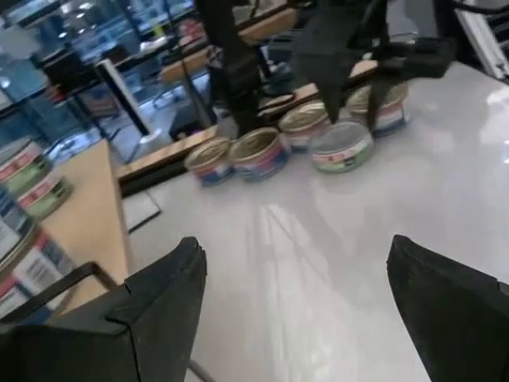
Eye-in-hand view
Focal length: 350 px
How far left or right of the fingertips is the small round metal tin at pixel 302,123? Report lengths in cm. Probably 4.4 centimetres to the right.
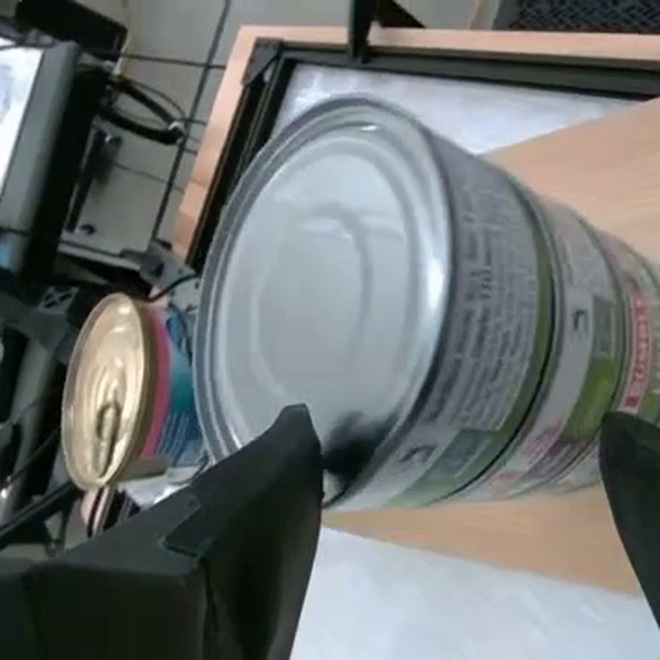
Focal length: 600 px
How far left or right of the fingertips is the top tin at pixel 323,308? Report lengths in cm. Probably 2.8 centimetres to the left.
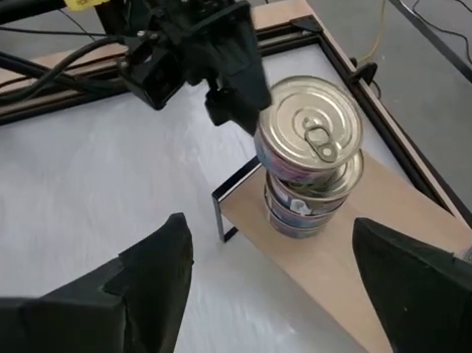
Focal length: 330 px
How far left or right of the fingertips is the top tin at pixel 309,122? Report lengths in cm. Probably 3.6 centimetres to the right.
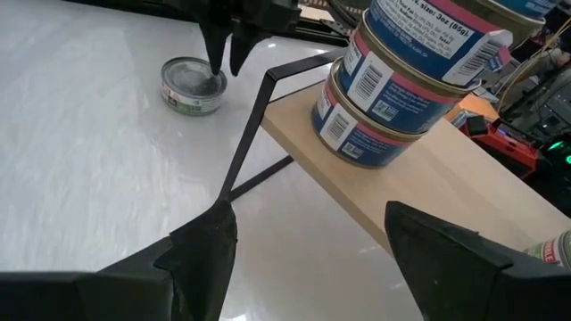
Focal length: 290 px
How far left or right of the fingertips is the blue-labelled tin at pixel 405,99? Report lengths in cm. Probably 6.0 centimetres to the right.
